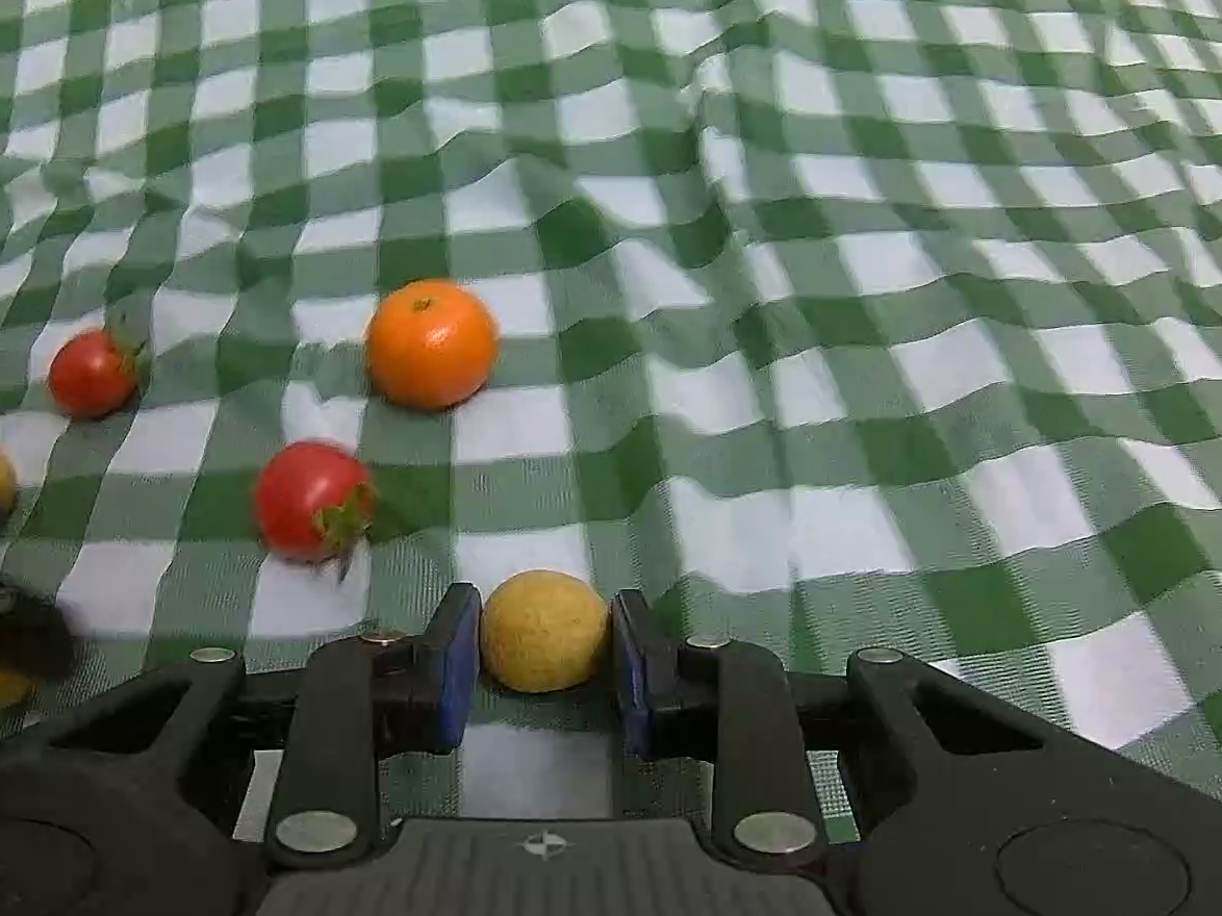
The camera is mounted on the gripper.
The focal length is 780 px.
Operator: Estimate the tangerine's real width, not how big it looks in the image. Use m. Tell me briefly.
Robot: 0.039 metres, roughly.
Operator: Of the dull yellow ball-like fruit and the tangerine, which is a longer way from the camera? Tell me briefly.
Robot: the tangerine
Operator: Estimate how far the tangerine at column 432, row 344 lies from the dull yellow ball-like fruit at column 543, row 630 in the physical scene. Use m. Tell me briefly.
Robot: That's roughly 0.105 metres.
